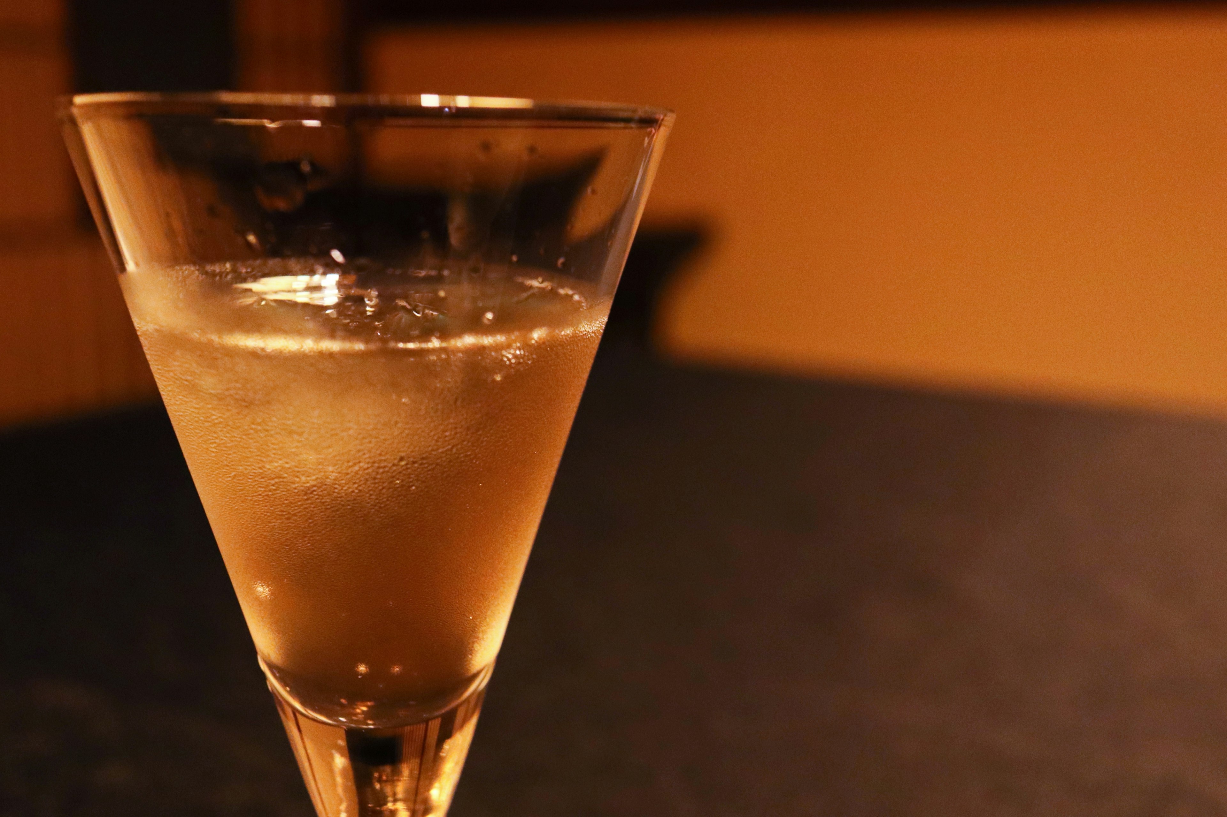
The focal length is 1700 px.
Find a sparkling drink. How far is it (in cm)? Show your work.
Pixel: (369, 459)
Opposite edges: (325, 268), (428, 716)
Size in pixels = √((428 - 325)² + (716 - 268)²) = 460 px
True size ≈ 6.0 cm
Depth = focal length · true size / size in pixels = 1700 · 6.0 / 460 = 22.2 cm
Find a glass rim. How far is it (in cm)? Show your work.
Pixel: (363, 106)
Opposite edges: (59, 101), (673, 116)
Size in pixels = √((673 - 59)² + (116 - 101)²) = 614 px
True size ≈ 7.4 cm
Depth = focal length · true size / size in pixels = 1700 · 7.4 / 614 = 20.5 cm
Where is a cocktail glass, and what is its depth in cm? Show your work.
Pixel: (371, 378)
Opposite edges: (351, 98), (395, 810)
Size in pixels = √((395 - 351)² + (810 - 98)²) = 713 px
True size ≈ 9.2 cm
Depth = focal length · true size / size in pixels = 1700 · 9.2 / 713 = 21.9 cm
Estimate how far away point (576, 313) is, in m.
0.23
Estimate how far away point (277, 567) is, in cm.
22.3
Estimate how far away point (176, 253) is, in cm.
21.7
